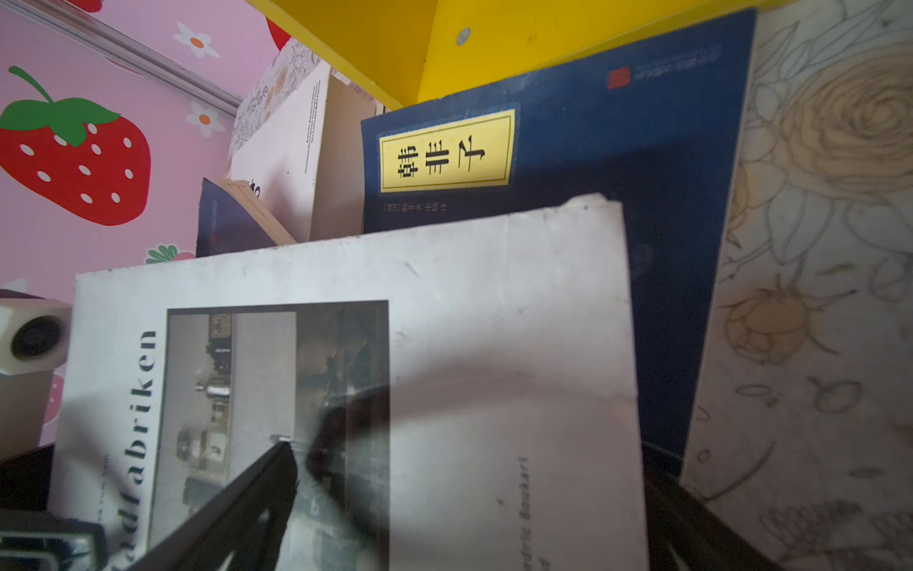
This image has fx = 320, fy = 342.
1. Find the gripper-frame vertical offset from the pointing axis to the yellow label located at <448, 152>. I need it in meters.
You'd move 0.068 meters up.
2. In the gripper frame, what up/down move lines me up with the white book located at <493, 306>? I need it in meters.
It's 0.043 meters up.
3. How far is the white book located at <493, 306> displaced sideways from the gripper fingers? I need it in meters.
Just about 0.012 meters to the right.
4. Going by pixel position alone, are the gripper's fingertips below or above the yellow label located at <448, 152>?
The gripper's fingertips appear below the yellow label located at <448, 152> in the picture.
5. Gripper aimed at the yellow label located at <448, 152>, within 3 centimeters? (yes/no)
no
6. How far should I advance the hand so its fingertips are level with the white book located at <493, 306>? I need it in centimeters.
1.1 centimeters more.
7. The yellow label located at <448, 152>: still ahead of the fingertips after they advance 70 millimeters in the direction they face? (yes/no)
yes
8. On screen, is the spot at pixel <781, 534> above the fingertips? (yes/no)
No.
